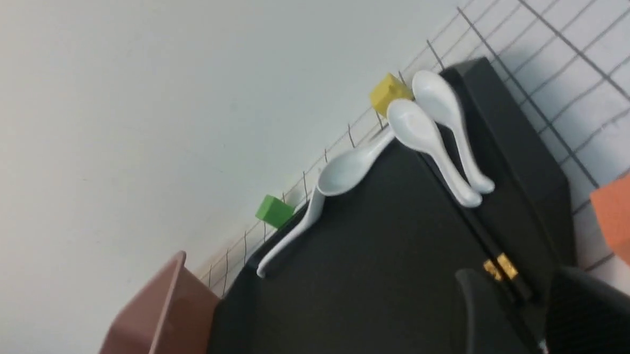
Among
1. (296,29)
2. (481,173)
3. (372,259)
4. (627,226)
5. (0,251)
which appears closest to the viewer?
(627,226)

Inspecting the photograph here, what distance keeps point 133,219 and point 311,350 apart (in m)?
0.418

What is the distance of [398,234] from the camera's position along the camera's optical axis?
1.459 ft

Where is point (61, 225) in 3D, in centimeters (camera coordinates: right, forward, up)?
(-39.0, 75.7, -7.6)

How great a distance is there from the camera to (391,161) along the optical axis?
520mm

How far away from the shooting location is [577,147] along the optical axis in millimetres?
333

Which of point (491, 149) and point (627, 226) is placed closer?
point (627, 226)

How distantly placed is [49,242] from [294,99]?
1.522ft

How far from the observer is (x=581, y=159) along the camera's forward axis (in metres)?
0.325

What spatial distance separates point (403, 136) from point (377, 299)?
164 millimetres

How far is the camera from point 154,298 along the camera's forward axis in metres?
0.698

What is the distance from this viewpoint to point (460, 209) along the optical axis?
1.284 ft

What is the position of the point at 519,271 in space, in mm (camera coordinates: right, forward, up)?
(135, 317, -63)

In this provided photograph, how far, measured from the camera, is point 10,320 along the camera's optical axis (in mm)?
875

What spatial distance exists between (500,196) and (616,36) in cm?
14.4

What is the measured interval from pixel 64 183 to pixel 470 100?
0.577m

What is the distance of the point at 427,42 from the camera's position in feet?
1.970

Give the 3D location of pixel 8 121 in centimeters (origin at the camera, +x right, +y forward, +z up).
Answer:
(-40.4, 65.0, 7.2)

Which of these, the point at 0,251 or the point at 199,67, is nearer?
the point at 199,67

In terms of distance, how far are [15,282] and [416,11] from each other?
0.768 m

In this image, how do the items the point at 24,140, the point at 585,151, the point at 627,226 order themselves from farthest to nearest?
the point at 24,140, the point at 585,151, the point at 627,226

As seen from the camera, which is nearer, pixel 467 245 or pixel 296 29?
pixel 467 245

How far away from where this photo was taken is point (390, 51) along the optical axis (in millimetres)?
609
